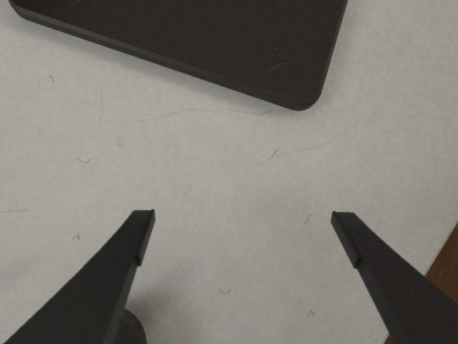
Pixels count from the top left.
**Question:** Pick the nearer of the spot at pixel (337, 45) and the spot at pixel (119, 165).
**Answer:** The spot at pixel (119, 165).

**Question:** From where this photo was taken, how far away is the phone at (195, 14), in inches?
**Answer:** 6 inches.

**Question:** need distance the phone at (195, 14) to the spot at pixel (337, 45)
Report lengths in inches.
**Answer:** 3 inches.

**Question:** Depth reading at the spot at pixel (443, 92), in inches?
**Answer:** 7 inches.

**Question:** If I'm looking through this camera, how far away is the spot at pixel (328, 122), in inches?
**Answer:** 6 inches.

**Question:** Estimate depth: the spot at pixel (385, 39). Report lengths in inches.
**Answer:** 7 inches.

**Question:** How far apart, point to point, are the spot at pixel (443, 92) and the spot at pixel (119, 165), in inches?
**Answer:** 6 inches.

